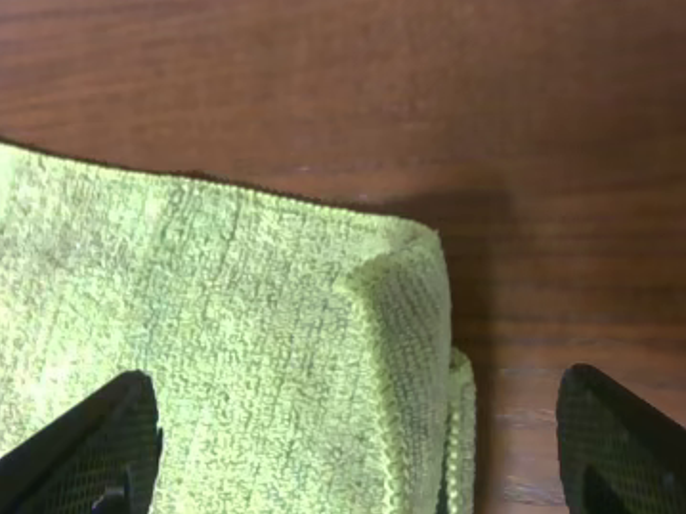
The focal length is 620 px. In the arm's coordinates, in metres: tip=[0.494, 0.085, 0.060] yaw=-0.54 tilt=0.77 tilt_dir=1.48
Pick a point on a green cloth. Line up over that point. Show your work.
Green cloth: pixel (4, 272)
Going straight down, the gripper lands at: (419, 399)
Error right in the picture ≈ -0.159 m
Error up in the picture ≈ 0.035 m
Picture right, in the arm's axes = (cos(yaw), sin(yaw)) = (cos(-0.54), sin(-0.54)) = (0.858, -0.514)
Picture up, in the arm's axes = (-sin(yaw), cos(yaw)) = (0.514, 0.858)
Move = error right × picture right + error up × picture up = -0.159 × (0.858, -0.514) + 0.035 × (0.514, 0.858) = (-0.118, 0.112) m
New position = tip + move = (0.494, 0.085) + (-0.118, 0.112) = (0.376, 0.197) m
Distance to move = √((-0.118)² + 0.112²) = 0.163 m
Lined up already (within 0.02 m)? 0.163 ≥ 0.02, so no
